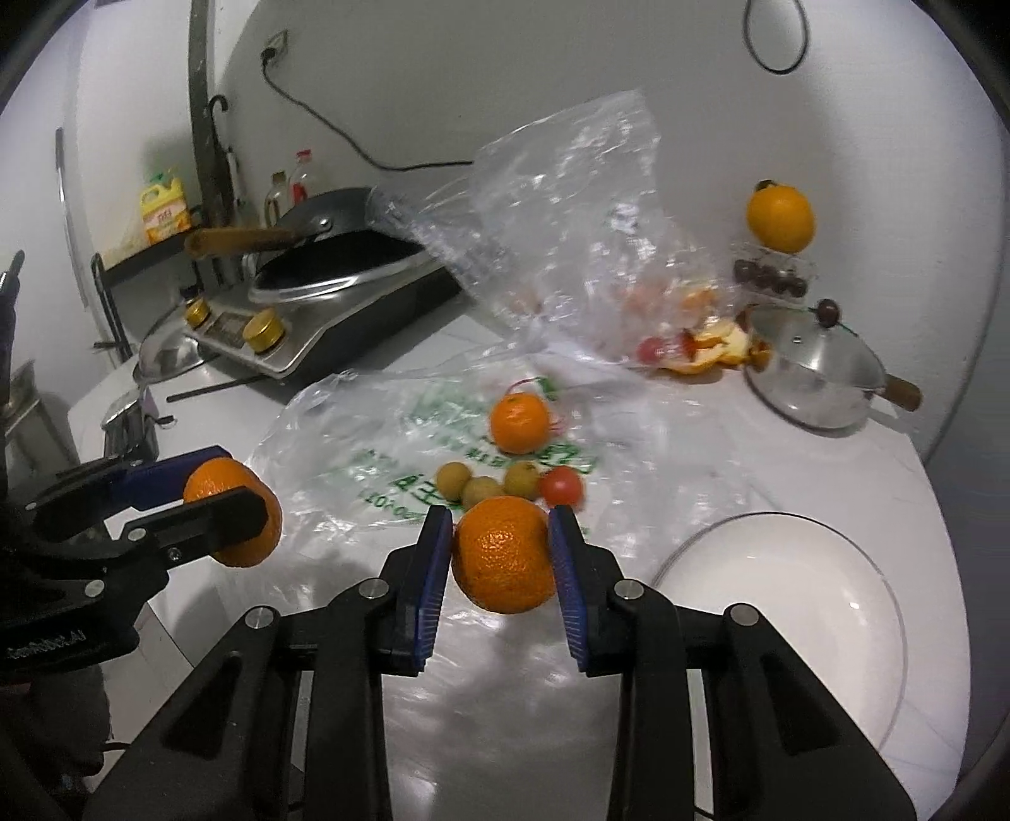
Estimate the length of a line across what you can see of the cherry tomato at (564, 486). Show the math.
Actual size ≈ 2.8 cm
Edges: (538, 486), (582, 486)
Apparent size = 582 − 538 = 44 px
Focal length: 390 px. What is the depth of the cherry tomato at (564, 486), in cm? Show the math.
Distance = focal length × actual size ÷ apparent size = 390 × 2.8 ÷ 44 = 24.8 cm
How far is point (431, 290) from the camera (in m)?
0.462
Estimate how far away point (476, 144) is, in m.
0.555
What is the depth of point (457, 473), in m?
0.249
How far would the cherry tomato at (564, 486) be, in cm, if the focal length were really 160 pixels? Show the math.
Distance = focal length × actual size ÷ apparent size = 160 × 2.8 ÷ 44 = 10.2 cm
